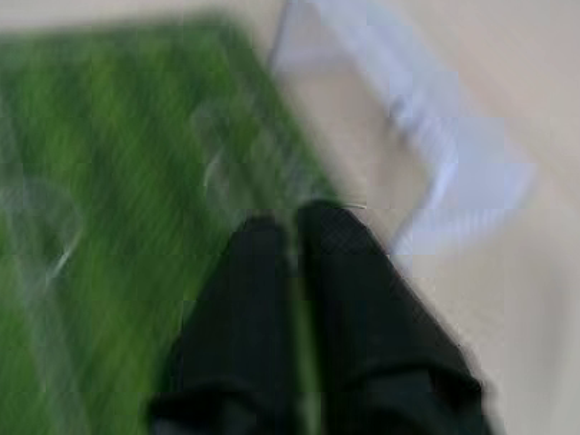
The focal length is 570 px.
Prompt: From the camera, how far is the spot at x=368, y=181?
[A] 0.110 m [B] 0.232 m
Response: B

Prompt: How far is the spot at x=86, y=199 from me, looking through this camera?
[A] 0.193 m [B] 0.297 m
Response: A

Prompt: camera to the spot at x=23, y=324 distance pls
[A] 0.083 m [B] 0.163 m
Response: B

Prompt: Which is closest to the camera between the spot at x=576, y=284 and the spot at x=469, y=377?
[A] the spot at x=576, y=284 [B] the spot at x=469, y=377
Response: B

